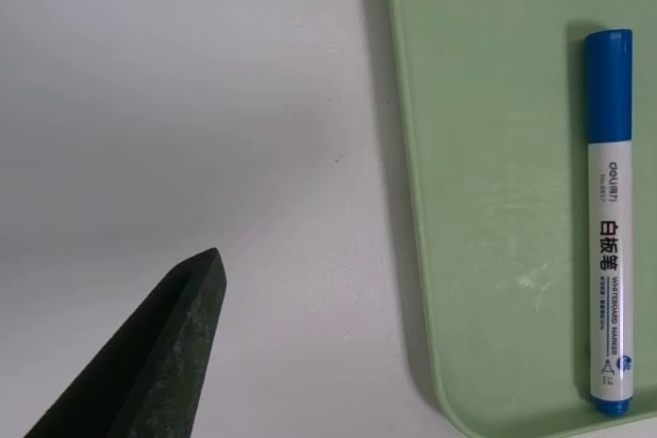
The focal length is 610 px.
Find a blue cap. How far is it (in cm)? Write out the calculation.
Pixel: (611, 42)
Opposite edges: (607, 30), (607, 141)
Apparent span = 141 - 30 = 111 px
Actual span ≈ 3.7 cm
Distance = focal length · actual span / apparent span = 610 · 3.7 / 111 = 20.3 cm
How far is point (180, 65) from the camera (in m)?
0.197
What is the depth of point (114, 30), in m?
0.191
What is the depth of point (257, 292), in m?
0.217
